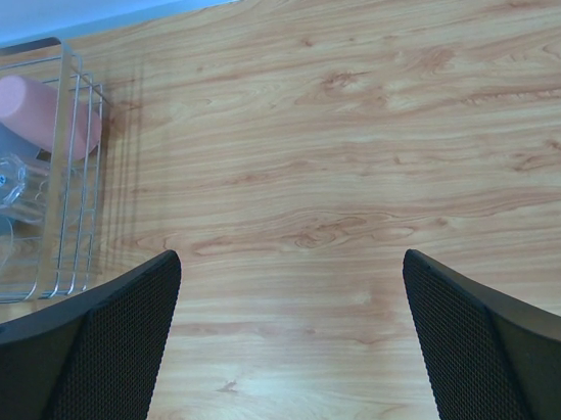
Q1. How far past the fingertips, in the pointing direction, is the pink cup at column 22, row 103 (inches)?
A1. 10.8 inches

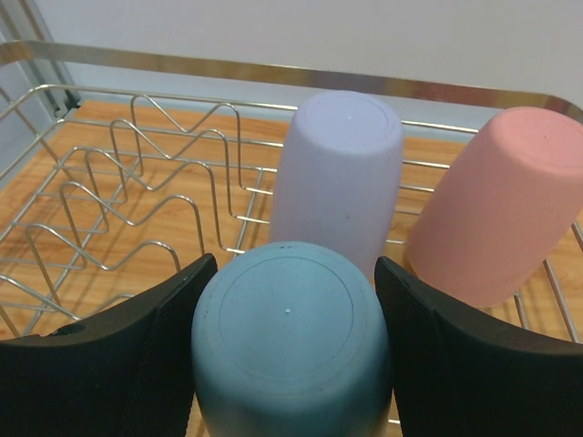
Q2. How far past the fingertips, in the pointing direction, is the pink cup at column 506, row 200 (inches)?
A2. 1.4 inches

